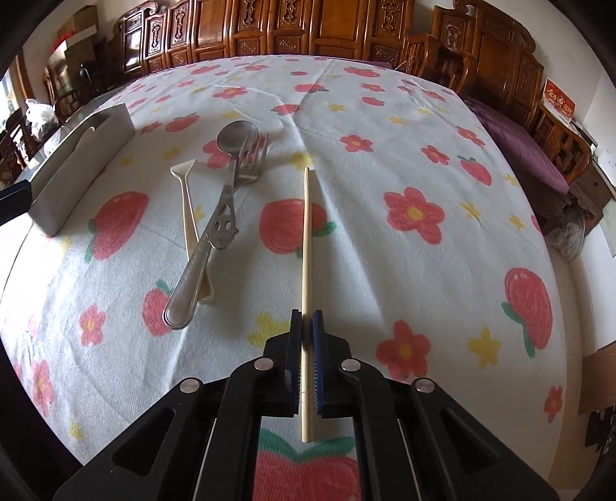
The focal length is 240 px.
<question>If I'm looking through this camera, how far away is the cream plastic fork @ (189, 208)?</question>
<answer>The range from the camera to the cream plastic fork @ (189, 208) is 16.3 cm.</answer>
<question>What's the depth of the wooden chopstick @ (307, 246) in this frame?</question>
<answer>The range from the camera to the wooden chopstick @ (307, 246) is 15.0 cm.</answer>
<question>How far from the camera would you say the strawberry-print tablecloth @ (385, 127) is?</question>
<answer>Along the camera's viewing axis, the strawberry-print tablecloth @ (385, 127) is 24.3 cm out.</answer>
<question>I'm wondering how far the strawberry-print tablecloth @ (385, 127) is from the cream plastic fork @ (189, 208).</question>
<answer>The strawberry-print tablecloth @ (385, 127) lies at a distance from the cream plastic fork @ (189, 208) of about 23.4 cm.</answer>
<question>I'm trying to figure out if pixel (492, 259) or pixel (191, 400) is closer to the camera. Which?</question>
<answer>Comparing pixel (492, 259) with pixel (191, 400), the nearer to the camera is pixel (191, 400).</answer>
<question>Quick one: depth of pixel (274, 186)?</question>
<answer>Pixel (274, 186) appears at a camera distance of 18.2 cm.</answer>
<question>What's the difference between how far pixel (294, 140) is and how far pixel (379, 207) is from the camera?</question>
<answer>Behind pixel (379, 207), at a greater camera distance, sits pixel (294, 140), by 4.2 cm.</answer>
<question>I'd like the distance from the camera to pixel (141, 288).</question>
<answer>The range from the camera to pixel (141, 288) is 13.5 cm.</answer>
